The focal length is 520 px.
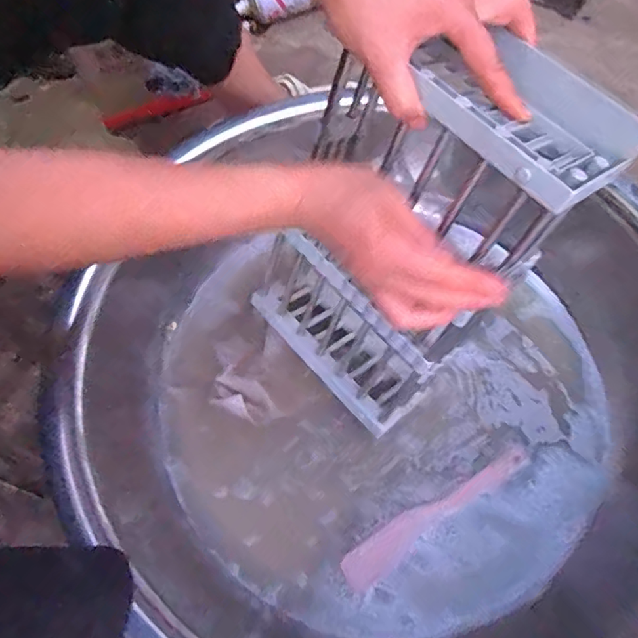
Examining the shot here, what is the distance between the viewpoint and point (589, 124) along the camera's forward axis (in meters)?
0.335

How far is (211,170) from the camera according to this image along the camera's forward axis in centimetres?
35.1

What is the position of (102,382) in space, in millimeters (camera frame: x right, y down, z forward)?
(-232, 69, 558)

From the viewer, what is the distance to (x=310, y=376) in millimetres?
586

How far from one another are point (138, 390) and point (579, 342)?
0.499 meters

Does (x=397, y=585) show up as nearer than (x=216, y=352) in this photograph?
Yes

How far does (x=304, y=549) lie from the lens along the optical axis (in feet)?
1.701

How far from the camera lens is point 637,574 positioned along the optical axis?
565 mm

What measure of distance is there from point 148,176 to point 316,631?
41.9 centimetres

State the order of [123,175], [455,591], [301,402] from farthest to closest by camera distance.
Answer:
[301,402]
[455,591]
[123,175]

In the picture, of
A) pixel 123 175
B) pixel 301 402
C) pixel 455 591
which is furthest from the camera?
pixel 301 402

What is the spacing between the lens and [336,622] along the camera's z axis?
1.589 ft

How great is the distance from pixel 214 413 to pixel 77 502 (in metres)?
0.185

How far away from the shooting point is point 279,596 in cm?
49.7

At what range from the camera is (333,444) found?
560 mm

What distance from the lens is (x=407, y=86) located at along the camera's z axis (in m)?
0.325

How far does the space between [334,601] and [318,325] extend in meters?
0.275

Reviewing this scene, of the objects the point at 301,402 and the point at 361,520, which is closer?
the point at 361,520

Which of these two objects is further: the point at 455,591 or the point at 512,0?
the point at 455,591

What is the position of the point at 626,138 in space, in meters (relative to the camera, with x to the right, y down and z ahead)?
(0.191, -0.112, 0.323)

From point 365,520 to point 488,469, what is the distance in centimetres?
13.9

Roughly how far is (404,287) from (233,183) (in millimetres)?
136

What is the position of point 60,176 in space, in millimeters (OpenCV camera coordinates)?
(-159, -87, 319)
